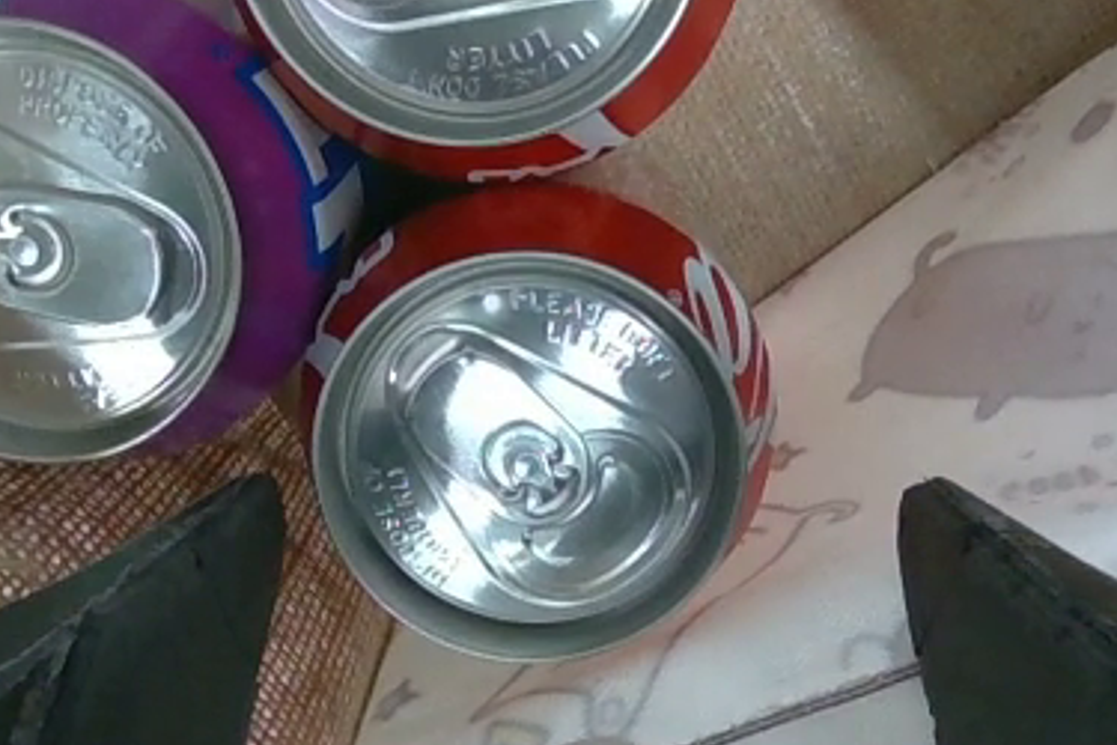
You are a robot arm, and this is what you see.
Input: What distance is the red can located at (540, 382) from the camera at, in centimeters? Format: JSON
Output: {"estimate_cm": 14.1}
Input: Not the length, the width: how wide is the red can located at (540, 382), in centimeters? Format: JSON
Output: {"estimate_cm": 5.9}
